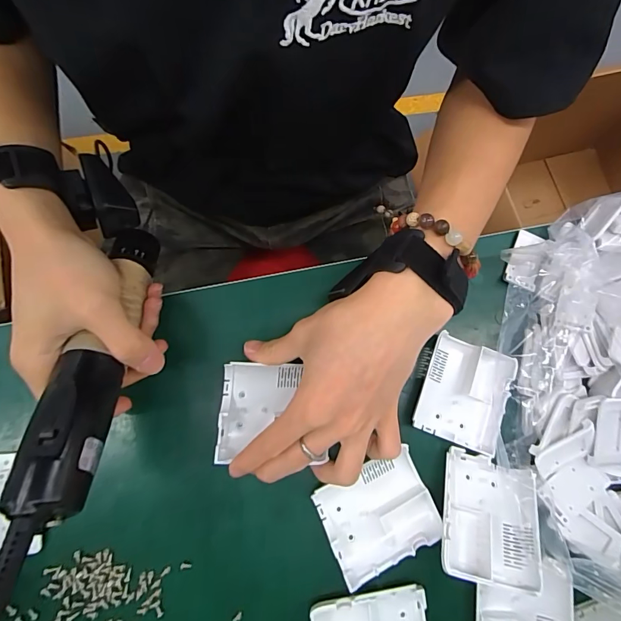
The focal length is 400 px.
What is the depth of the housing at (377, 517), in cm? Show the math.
Endpoints: (328, 542), (430, 493)
Actual size ≈ 8.2 cm
Size in pixels = √((430 − 328)² + (542 − 493)²) = 113 px
Depth = focal length × actual size / size in pixels = 400 × 8.2 / 113 = 29.0 cm
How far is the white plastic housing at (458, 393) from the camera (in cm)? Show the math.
Endpoints: (486, 346), (455, 445)
Actual size ≈ 8.4 cm
Size in pixels = √((486 − 455)² + (445 − 346)²) = 104 px
Depth = focal length × actual size / size in pixels = 400 × 8.4 / 104 = 32.3 cm
